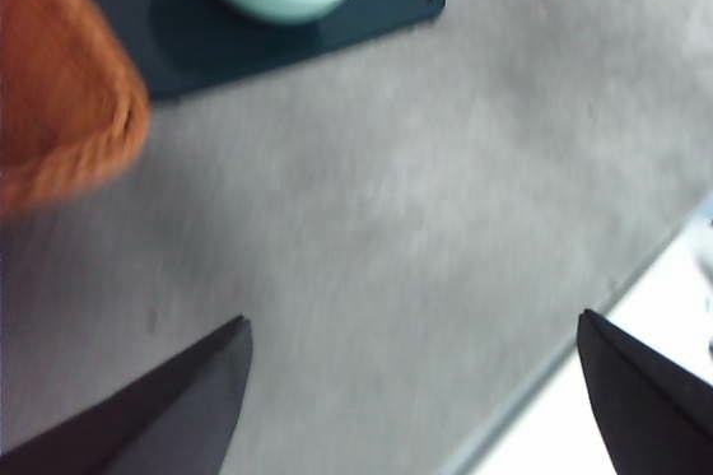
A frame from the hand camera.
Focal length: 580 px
TCP to the dark tray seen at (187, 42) along tool axis: 256 millimeters
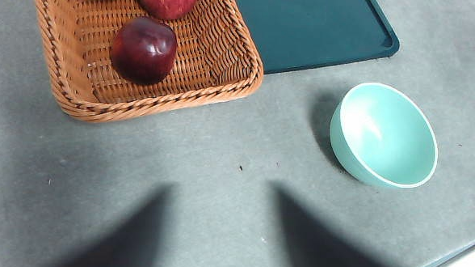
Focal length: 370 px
TCP to the wicker basket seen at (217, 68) along tool axis: 291 millimeters
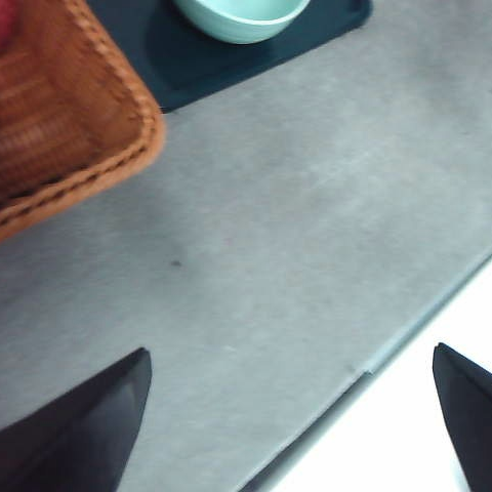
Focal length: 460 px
TCP to the wicker basket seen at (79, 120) along tool axis: 234 millimeters
